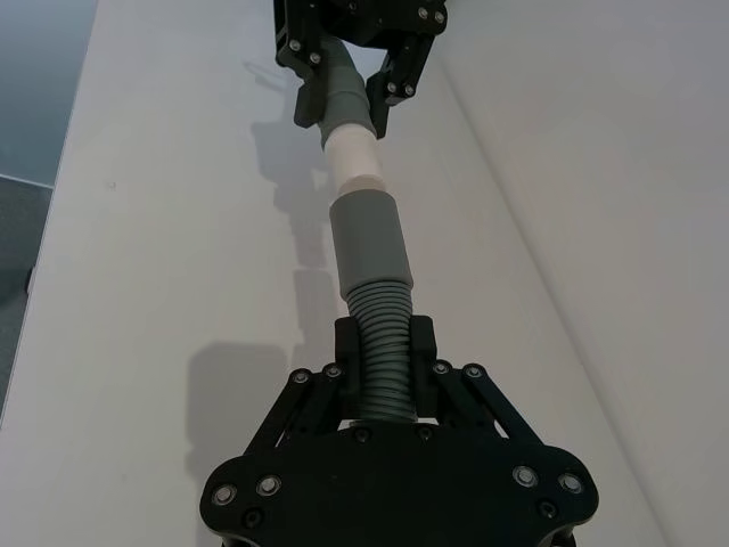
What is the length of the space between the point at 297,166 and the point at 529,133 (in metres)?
0.35

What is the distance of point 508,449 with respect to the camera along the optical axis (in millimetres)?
109

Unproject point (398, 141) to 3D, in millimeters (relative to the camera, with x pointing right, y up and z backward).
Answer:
(34, 140, -478)

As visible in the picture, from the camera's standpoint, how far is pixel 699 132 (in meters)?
0.40

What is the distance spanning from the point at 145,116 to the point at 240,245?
0.12 metres

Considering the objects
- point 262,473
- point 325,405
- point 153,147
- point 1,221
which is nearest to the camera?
point 262,473

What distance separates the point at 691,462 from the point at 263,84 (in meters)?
0.50

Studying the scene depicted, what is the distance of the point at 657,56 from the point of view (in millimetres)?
438

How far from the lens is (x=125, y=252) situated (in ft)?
0.80

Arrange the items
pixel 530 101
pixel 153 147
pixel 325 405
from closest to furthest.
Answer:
pixel 325 405 < pixel 153 147 < pixel 530 101

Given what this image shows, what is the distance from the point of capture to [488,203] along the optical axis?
1.616 feet

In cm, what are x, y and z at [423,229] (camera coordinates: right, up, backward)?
(5.2, 4.0, -41.6)

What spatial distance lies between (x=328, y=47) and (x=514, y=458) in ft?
0.65

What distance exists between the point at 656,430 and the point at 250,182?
16.38 inches

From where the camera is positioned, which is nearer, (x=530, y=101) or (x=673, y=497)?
(x=673, y=497)

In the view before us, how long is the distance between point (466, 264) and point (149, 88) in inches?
11.66

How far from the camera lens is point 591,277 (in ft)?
1.56

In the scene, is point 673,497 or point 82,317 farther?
point 673,497

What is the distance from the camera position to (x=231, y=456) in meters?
0.21

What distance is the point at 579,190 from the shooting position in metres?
0.50

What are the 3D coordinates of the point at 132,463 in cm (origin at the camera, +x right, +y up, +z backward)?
(-9.9, -8.0, -18.7)

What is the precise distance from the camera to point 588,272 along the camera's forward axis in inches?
18.92

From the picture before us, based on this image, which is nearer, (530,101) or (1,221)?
(530,101)
